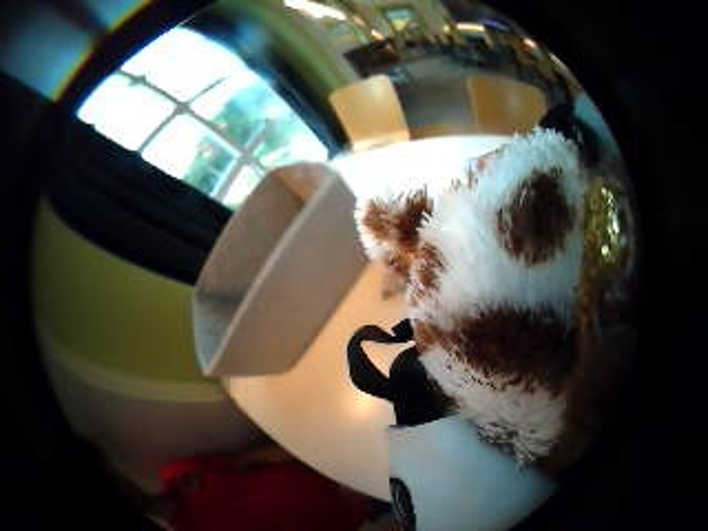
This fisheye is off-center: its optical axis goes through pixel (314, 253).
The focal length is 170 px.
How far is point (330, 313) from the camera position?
29.0 cm

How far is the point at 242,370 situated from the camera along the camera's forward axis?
0.219m

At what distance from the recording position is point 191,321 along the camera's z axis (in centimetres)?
44.0

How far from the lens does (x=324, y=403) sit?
22.5 centimetres

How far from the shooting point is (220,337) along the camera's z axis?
272 millimetres

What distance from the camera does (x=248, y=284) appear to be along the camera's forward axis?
40.0 cm
